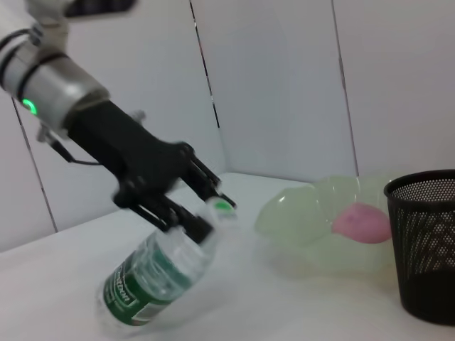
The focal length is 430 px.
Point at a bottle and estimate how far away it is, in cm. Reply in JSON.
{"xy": [173, 259], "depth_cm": 34.5}
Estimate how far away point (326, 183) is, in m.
0.58
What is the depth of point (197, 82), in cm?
96.6
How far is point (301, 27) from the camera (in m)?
0.70
